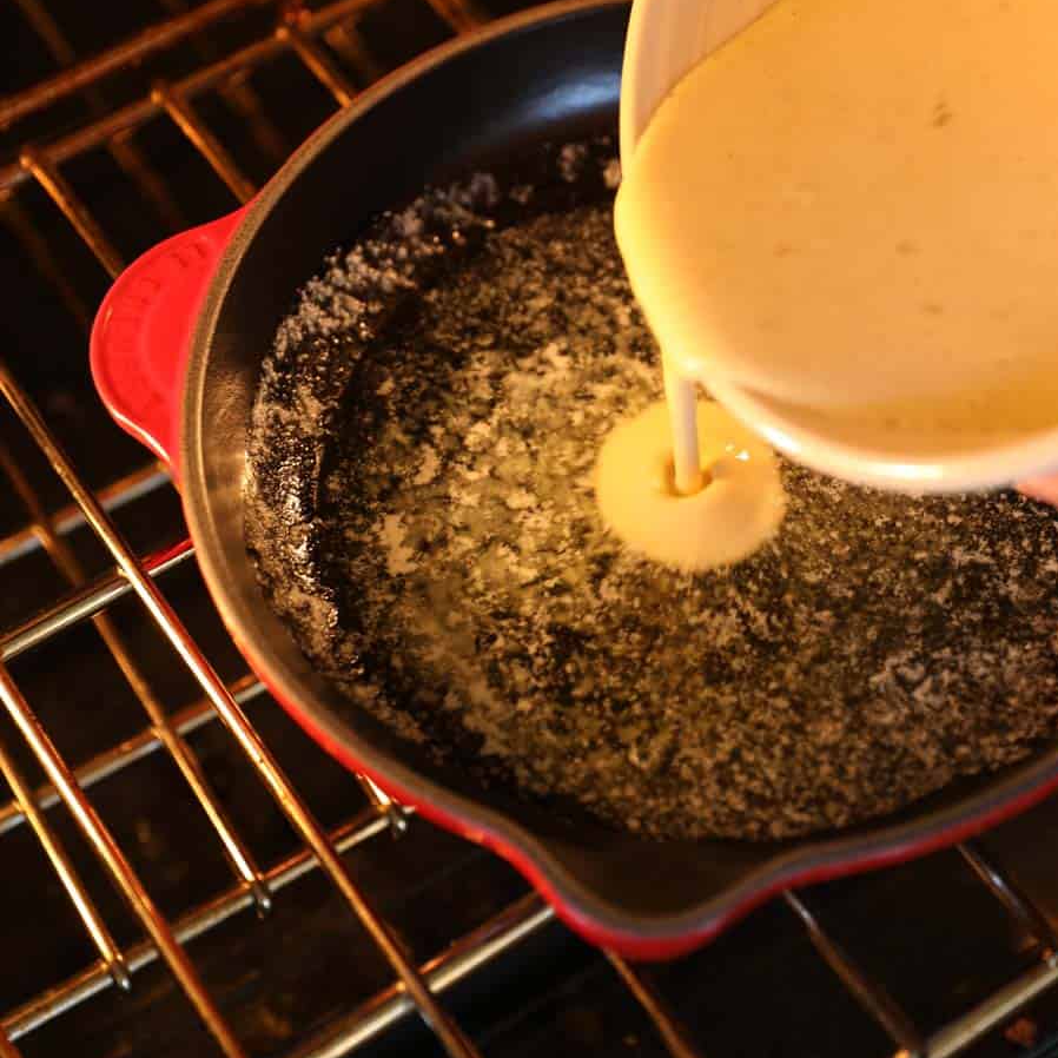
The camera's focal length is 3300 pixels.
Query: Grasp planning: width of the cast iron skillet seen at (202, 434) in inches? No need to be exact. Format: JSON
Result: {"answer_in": 9}
